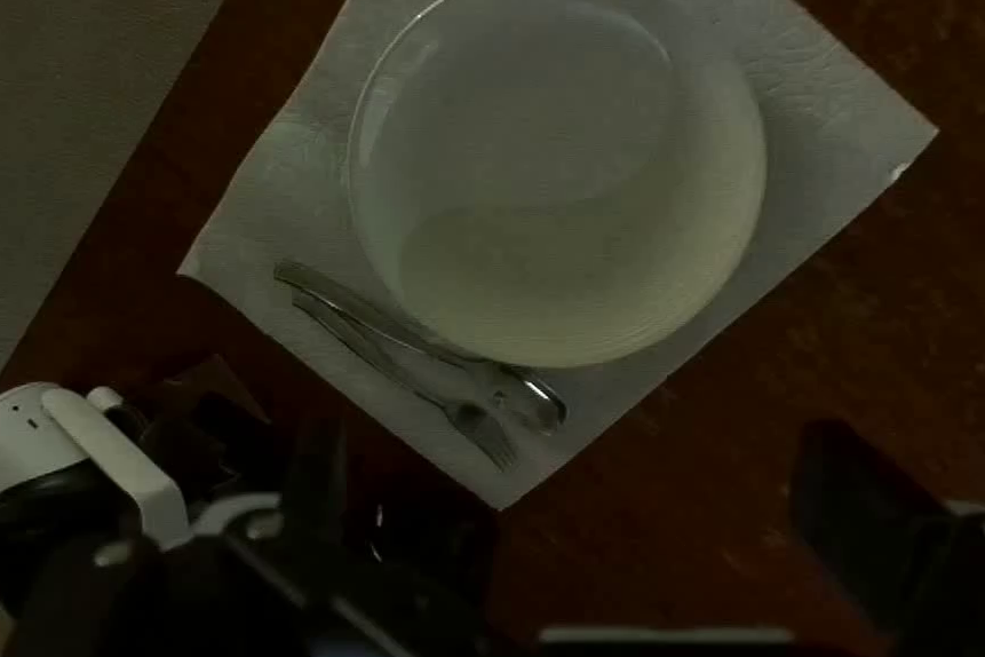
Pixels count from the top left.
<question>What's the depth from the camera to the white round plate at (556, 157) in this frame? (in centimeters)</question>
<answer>46.3 cm</answer>
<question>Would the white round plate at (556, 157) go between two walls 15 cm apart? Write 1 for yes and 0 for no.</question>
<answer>0</answer>
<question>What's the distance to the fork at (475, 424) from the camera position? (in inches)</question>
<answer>22.0 in</answer>
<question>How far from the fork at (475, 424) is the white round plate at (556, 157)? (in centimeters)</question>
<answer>18.5 cm</answer>
